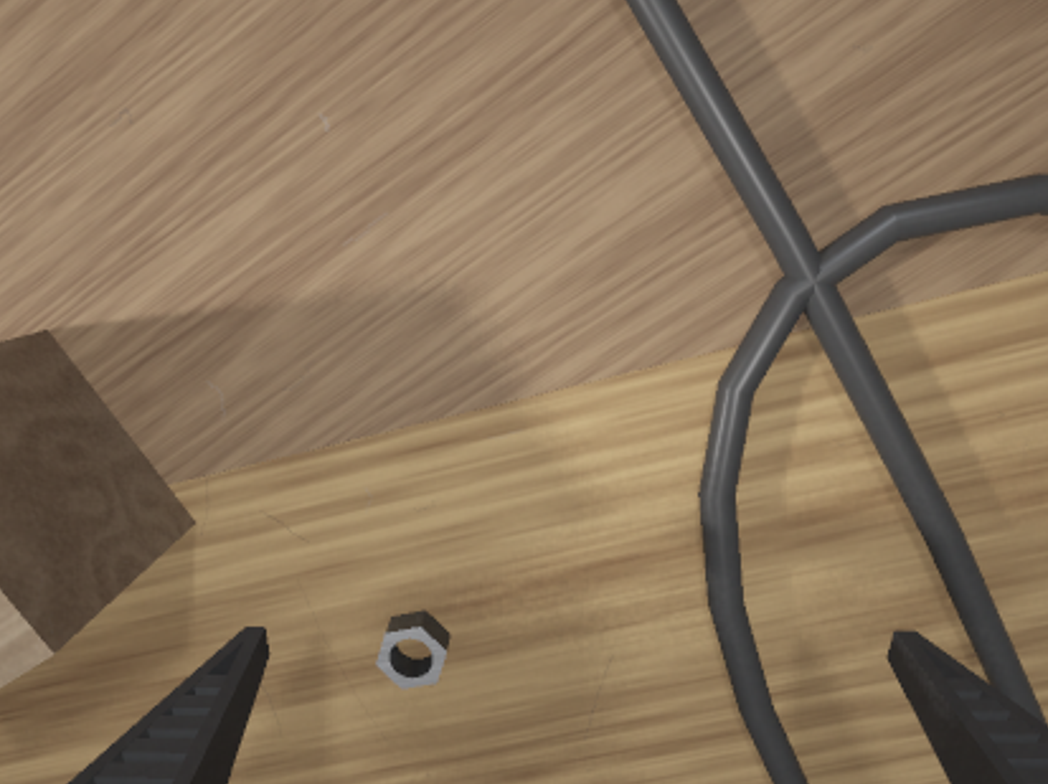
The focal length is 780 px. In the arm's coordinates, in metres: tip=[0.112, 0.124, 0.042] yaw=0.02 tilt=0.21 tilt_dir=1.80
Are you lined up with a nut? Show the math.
Nut: at (409, 666)
Spot straight below the gripper: (570, 536)
Offset right in the image ≈ -0.033 m
Offset up in the image ≈ -0.027 m
Image right, in the arm's axes = (cos(yaw), sin(yaw)) = (cos(0.02), sin(0.02)) = (1.000, 0.020)
Image up, in the arm's axes = (-sin(yaw), cos(yaw)) = (-0.020, 1.000)
Move = offset right · image right + offset up · image up = -0.033 · (1.000, 0.020) + (-0.027) · (-0.020, 1.000) = (-0.032, -0.028) m
New position = tip + move = (0.112, 0.124) + (-0.032, -0.028) = (0.080, 0.096) m
Length of the move = √((-0.032)² + (-0.028)²) = 0.043 m
Lined up (within 0.02 m)? 0.043 ≥ 0.02, so no
